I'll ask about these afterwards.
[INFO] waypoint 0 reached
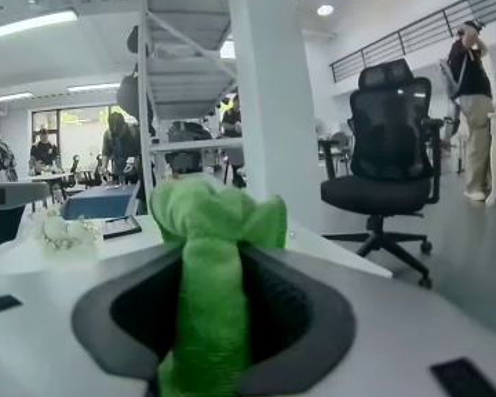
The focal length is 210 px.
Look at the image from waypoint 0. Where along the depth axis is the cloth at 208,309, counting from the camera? Approximately 3.6 inches.
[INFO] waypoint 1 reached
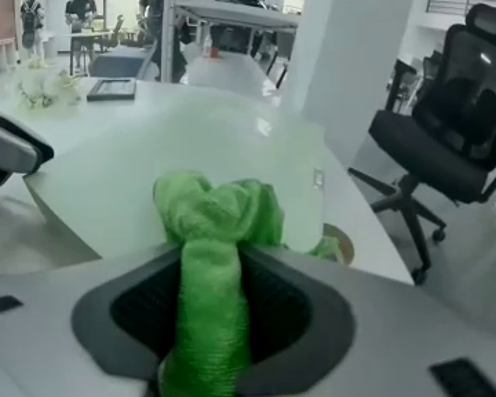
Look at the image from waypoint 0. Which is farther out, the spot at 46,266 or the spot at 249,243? The spot at 46,266 is further away.
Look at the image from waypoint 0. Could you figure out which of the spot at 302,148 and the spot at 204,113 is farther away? The spot at 204,113, it's more distant.
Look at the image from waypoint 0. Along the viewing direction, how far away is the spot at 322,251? Somewhere near 18.0 inches.
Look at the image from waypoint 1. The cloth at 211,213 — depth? Approximately 4.1 inches.
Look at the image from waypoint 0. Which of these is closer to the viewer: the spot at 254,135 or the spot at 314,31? The spot at 254,135, I think.
